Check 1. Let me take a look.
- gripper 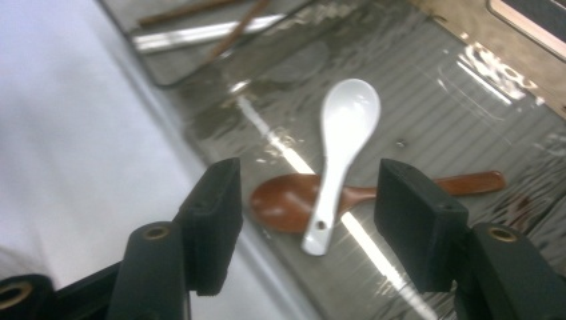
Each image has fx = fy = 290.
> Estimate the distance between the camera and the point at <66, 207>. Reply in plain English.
Along the camera's viewing axis, the point at <66, 207> is 22.5 centimetres out.
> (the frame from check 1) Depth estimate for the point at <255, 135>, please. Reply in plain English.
The camera sees the point at <255, 135> at a depth of 24.0 centimetres.
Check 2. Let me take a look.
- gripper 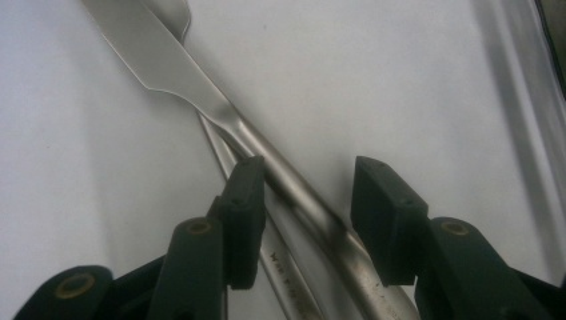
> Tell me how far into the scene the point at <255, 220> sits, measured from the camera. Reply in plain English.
In camera coordinates, the point at <255, 220> has a depth of 7.3 centimetres.
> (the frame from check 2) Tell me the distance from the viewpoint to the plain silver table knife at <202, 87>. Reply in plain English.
The plain silver table knife at <202, 87> is at a depth of 10.8 centimetres.
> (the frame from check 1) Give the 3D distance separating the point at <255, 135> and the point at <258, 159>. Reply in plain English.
The distance of the point at <255, 135> from the point at <258, 159> is about 2.2 centimetres.
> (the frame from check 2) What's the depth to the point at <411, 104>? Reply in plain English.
From where the picture was taken, the point at <411, 104> is about 11.6 centimetres away.
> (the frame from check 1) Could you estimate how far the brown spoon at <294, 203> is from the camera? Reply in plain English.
The picture puts the brown spoon at <294, 203> at a depth of 19.6 centimetres.
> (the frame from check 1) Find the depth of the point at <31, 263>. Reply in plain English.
The point at <31, 263> appears at a camera distance of 21.1 centimetres.
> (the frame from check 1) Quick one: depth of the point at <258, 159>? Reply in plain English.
The point at <258, 159> appears at a camera distance of 23.2 centimetres.
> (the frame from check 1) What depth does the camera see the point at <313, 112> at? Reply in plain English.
The point at <313, 112> appears at a camera distance of 24.5 centimetres.
